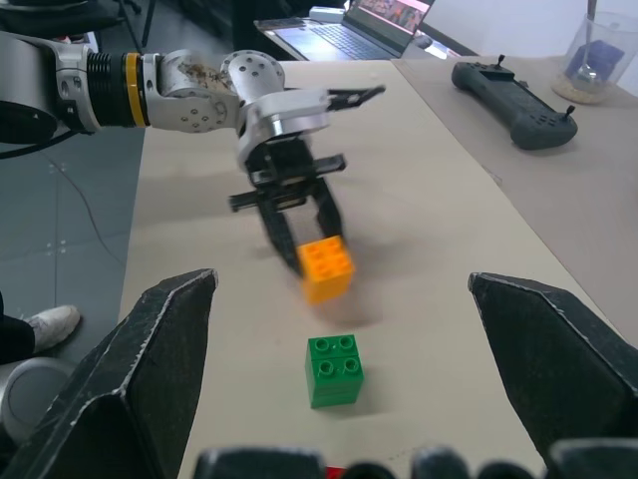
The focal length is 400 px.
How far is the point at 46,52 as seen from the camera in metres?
0.288

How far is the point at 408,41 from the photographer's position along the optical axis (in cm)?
109.1

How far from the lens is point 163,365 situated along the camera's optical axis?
6.7cm

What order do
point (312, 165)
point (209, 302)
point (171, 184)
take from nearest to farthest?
point (209, 302), point (312, 165), point (171, 184)

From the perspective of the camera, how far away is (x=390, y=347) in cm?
29.0

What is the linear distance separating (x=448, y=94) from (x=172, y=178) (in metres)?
0.434

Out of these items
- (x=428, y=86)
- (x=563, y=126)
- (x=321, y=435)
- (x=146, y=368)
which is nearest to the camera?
(x=146, y=368)

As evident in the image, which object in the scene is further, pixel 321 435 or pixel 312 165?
pixel 312 165

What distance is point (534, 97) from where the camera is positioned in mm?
570

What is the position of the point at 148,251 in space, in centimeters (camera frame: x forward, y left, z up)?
(34.1, 14.6, -0.9)

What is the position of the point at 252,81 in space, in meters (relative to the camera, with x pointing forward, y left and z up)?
(0.317, 0.051, 0.129)

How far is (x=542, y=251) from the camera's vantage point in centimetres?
37.7

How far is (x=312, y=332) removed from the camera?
0.294 metres

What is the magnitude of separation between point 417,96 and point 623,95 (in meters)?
0.380

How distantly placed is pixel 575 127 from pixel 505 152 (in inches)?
3.86

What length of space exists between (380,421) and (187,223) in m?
0.237

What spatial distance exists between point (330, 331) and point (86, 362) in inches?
9.62

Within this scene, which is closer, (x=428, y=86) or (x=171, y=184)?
(x=171, y=184)

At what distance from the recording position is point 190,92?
0.311 meters

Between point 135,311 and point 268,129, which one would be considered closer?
point 135,311

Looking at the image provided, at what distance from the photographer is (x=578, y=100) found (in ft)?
2.066

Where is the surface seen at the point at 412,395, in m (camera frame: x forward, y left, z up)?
(0.268, -0.065, -0.104)

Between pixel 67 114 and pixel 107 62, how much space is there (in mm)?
51
